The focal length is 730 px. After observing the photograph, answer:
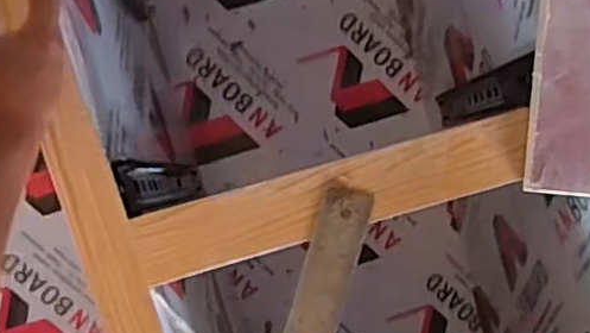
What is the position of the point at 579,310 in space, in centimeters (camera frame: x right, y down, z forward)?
(27.8, 14.0, 67.9)

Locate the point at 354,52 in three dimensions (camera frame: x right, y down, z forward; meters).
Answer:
(0.093, -0.170, 1.133)

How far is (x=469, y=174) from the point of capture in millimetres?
541

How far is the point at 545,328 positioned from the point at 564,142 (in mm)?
365

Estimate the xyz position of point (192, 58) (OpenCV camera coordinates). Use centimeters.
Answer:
(-14.5, -15.4, 112.2)

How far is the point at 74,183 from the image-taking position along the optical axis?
53.0 cm

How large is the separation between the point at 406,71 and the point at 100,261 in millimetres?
706

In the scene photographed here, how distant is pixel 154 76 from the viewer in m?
1.11

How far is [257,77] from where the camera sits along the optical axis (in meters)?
1.14

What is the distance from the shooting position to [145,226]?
0.53 meters

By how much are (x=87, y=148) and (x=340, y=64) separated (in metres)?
0.66

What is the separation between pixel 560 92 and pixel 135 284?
0.33 meters

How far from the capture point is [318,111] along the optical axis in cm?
113.3

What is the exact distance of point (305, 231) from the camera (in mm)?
535

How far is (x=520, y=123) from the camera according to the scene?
541mm

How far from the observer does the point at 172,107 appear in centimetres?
111.1
